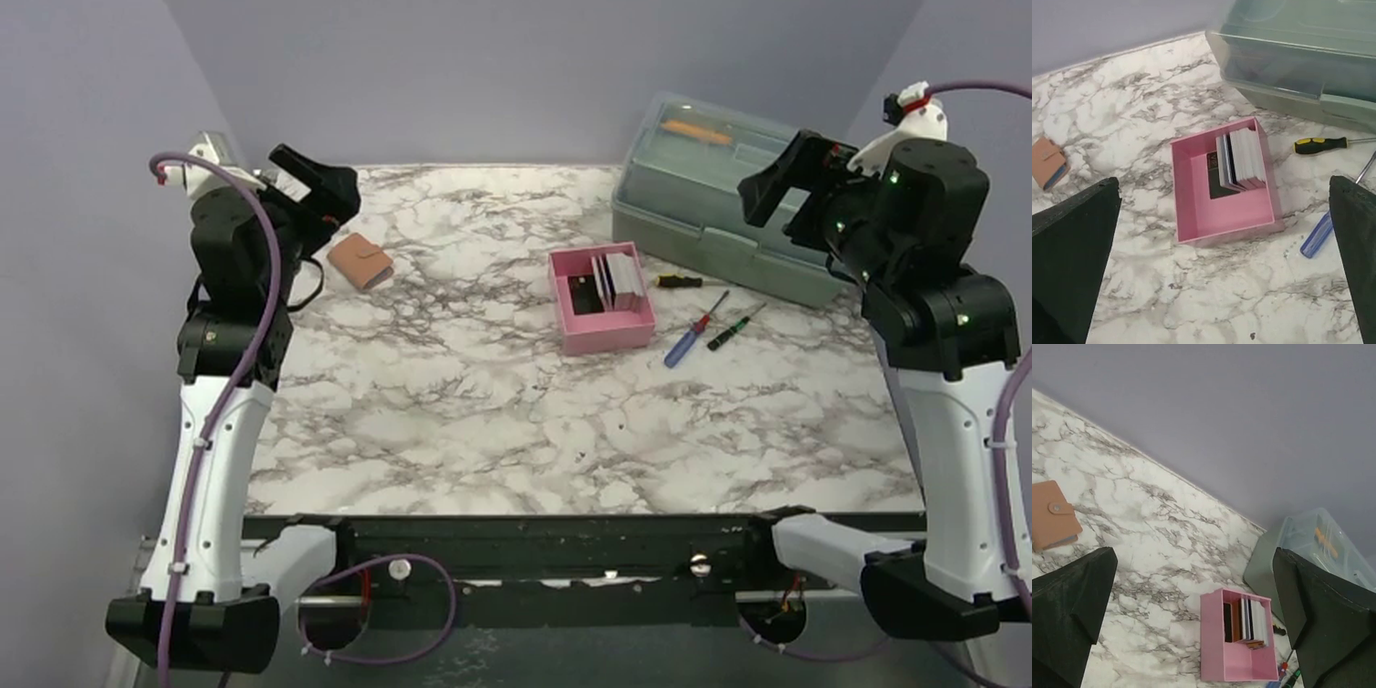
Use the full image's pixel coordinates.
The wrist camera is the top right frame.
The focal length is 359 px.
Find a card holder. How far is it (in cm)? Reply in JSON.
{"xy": [1044, 162], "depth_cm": 75.4}
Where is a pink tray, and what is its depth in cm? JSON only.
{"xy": [1197, 214], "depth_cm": 60.5}
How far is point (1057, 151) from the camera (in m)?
0.754
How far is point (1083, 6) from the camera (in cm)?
71.0
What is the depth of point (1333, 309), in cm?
49.0
